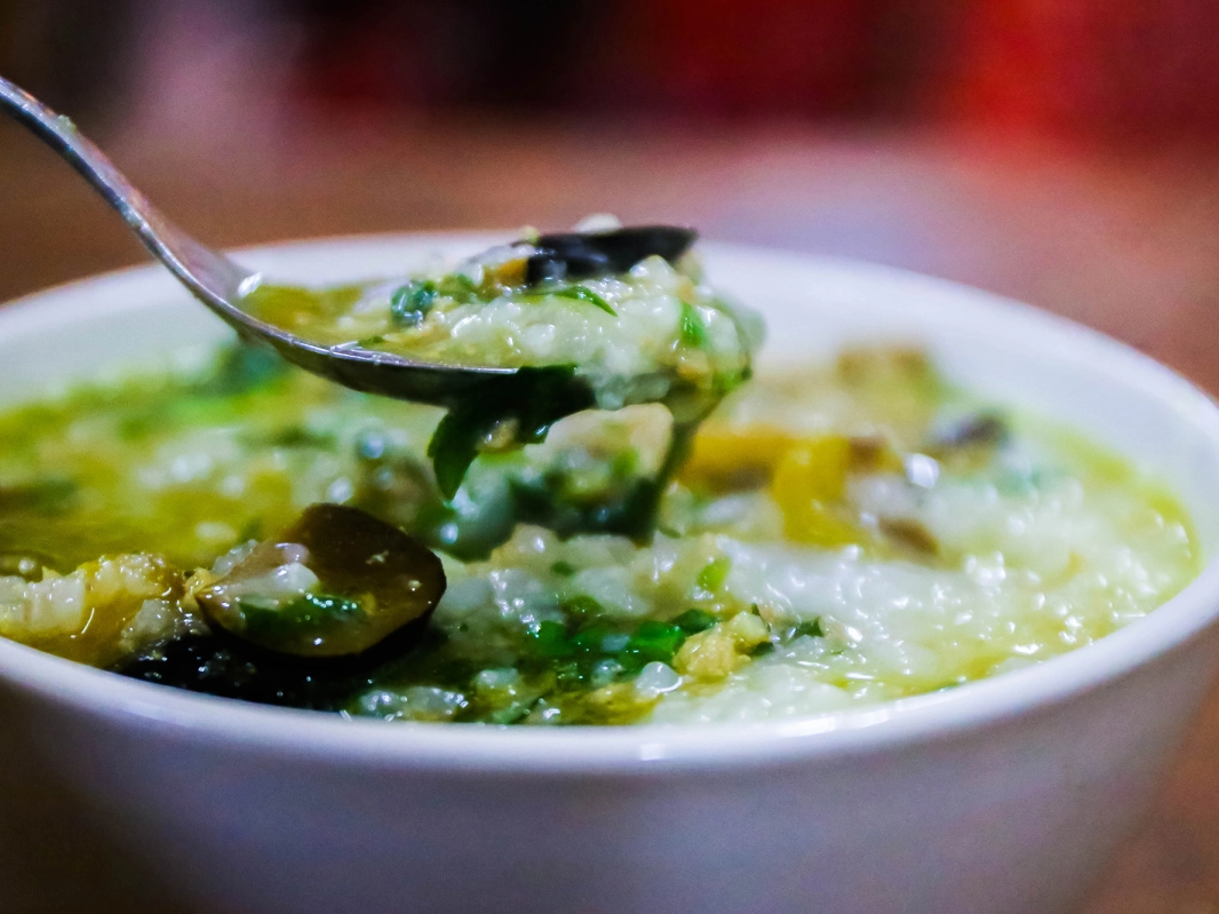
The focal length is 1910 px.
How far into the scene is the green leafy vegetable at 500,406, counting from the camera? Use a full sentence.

The camera's distance to the green leafy vegetable at 500,406 comes out to 19.6cm.

